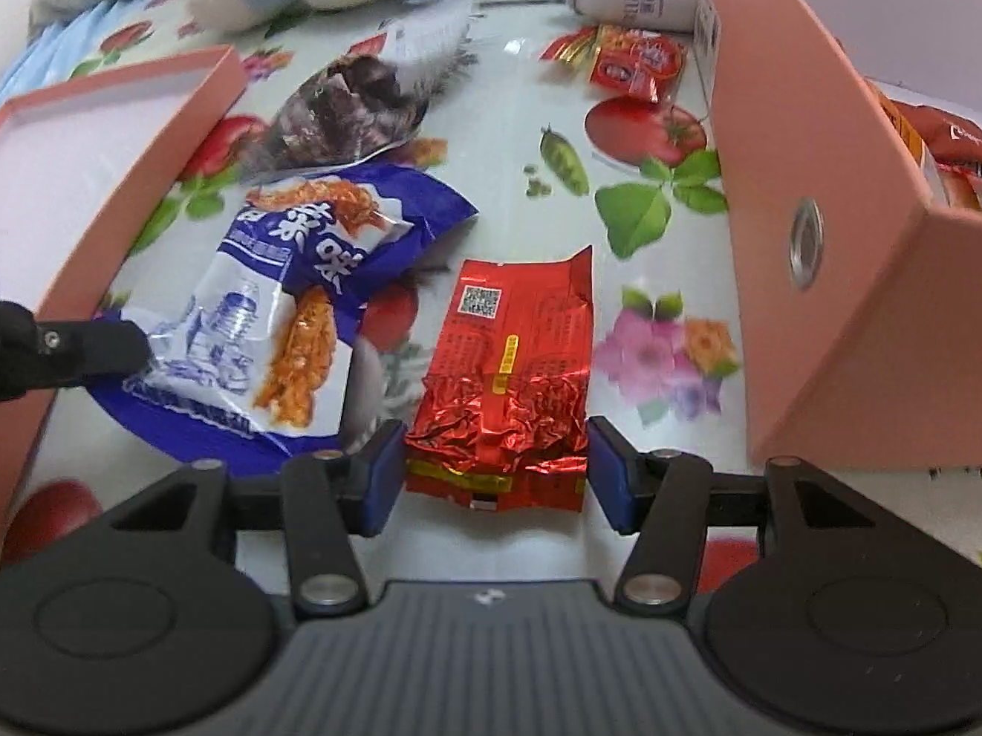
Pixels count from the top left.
### Where along the depth axis is the red packet located at (x=498, y=437), counting from the camera?
13.6 centimetres

### I'd like to know the width of the red packet located at (x=498, y=437).
4.5 centimetres

### How far away does the orange box located at (x=911, y=337) sit from the point where this was shot?
10.0 centimetres

